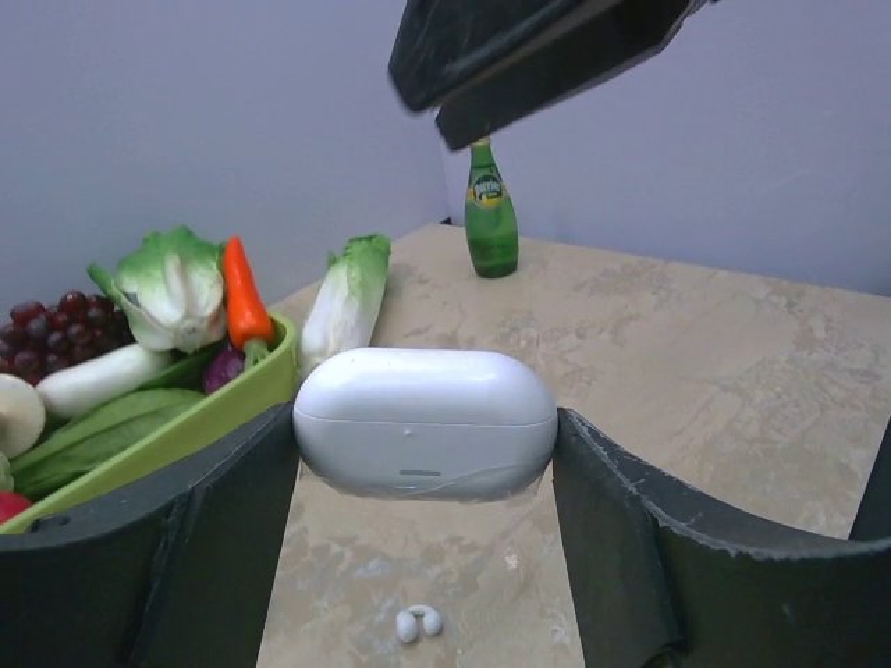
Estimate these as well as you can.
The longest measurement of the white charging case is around 0.064 meters.
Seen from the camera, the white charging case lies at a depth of 0.128 meters.
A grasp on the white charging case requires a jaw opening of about 0.036 meters.
